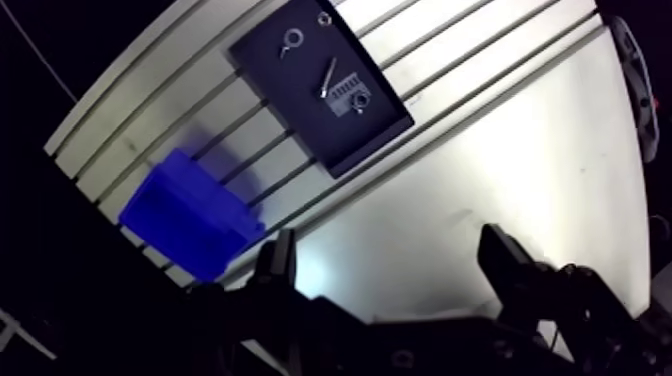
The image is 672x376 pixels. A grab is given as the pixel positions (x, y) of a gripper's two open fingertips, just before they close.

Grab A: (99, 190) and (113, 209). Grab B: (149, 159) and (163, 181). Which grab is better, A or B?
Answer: B

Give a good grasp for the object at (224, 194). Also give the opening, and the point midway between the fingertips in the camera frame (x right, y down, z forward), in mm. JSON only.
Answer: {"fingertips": [[134, 170], [161, 191]], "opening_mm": 45, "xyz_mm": [-221, -14, 453]}

